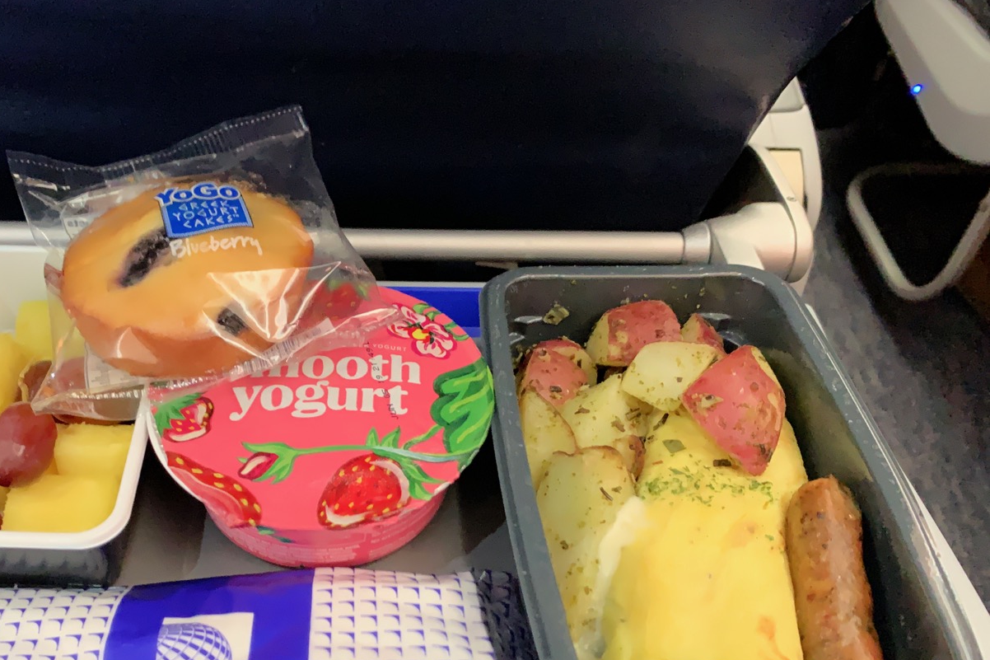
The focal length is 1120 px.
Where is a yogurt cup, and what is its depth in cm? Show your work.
Location: (334, 442)
Endpoints: (189, 492), (490, 388)
Apparent size = √((490 − 189)² + (492 − 388)²) = 318 px
Actual size ≈ 9.7 cm
Depth = focal length × actual size ÷ apparent size = 1120 × 9.7 ÷ 318 = 34.2 cm
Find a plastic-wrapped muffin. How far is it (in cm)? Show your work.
Location: (189, 278)
Endpoints: (65, 305), (312, 248)
Apparent size = √((312 − 65)² + (305 − 248)²) = 253 px
Actual size ≈ 7.6 cm
Depth = focal length × actual size ÷ apparent size = 1120 × 7.6 ÷ 253 = 33.6 cm
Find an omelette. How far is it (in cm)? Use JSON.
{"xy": [703, 574], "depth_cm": 30.8}
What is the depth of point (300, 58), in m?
0.35
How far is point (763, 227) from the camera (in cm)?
40.9
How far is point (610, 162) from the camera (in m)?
0.40
